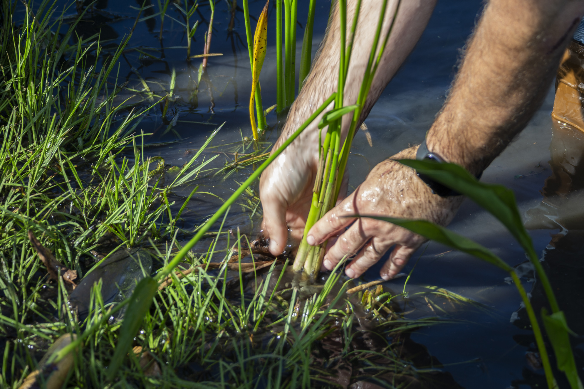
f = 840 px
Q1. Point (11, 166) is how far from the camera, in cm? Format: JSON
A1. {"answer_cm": 97.9}

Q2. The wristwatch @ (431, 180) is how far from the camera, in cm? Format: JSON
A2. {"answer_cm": 85.8}

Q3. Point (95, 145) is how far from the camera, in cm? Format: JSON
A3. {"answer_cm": 106.9}

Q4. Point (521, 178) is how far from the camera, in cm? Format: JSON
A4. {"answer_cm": 115.5}

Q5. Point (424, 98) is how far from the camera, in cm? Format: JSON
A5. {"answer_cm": 130.4}

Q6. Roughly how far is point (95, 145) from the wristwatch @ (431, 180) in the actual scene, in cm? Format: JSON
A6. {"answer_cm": 46.7}

